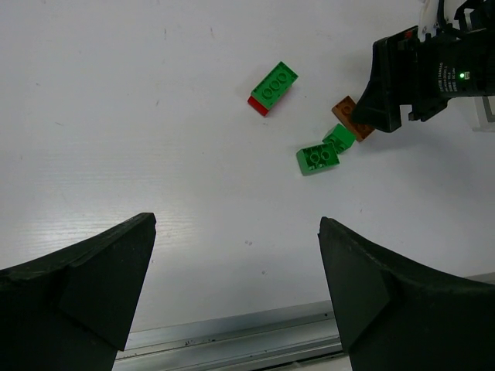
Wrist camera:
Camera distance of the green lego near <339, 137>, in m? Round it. 0.40 meters
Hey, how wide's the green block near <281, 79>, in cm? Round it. 3 centimeters
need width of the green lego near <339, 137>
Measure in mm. 34 millimeters
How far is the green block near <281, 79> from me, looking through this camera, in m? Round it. 0.40 meters
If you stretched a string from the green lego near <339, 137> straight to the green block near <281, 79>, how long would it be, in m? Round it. 0.11 meters
